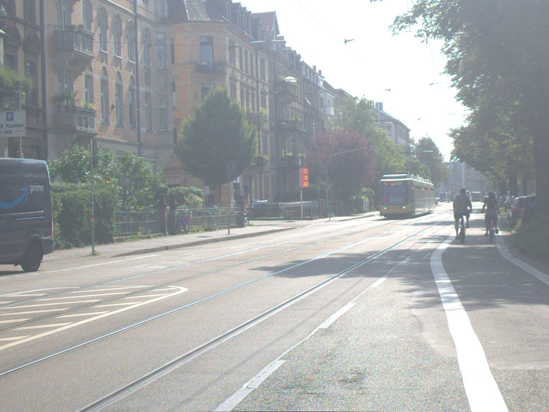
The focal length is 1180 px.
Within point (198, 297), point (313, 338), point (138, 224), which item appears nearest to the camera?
point (313, 338)

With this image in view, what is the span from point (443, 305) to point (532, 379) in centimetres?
617

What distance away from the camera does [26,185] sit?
27.2 m

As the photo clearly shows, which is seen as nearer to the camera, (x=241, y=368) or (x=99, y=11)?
(x=241, y=368)

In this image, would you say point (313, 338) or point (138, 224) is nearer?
point (313, 338)

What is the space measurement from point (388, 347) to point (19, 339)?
4264mm

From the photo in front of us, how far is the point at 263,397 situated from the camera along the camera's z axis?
29.0 feet

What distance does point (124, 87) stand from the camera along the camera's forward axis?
64.5m

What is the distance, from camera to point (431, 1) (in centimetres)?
4034

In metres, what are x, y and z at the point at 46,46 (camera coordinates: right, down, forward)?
(-10.33, -7.16, 53.34)

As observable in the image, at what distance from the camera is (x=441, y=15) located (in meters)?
41.4

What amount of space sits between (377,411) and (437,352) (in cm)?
273

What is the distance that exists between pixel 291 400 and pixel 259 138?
68.4 metres

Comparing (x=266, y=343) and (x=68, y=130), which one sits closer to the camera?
(x=266, y=343)

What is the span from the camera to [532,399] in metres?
8.60

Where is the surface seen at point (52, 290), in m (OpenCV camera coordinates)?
(-3.85, 1.46, 20.42)

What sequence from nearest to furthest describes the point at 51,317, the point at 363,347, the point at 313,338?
the point at 363,347, the point at 313,338, the point at 51,317

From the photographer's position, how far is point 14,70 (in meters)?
43.0

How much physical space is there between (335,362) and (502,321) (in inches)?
141

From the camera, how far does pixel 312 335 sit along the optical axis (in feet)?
41.6

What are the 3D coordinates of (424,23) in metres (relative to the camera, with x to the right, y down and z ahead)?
(5.18, -6.26, 40.57)

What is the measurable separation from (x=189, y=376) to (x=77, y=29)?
47.6 metres

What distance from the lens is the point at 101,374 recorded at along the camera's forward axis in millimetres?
10281
